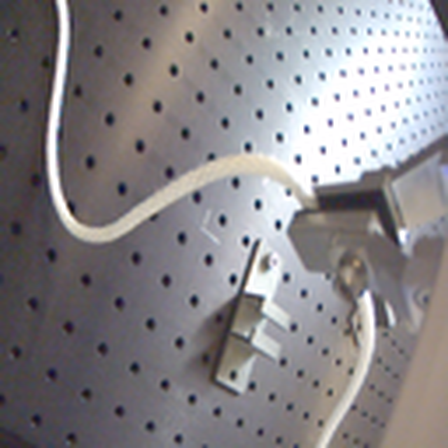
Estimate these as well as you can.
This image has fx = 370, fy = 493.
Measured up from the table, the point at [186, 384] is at 0.0 cm.
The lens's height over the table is 22.6 cm.
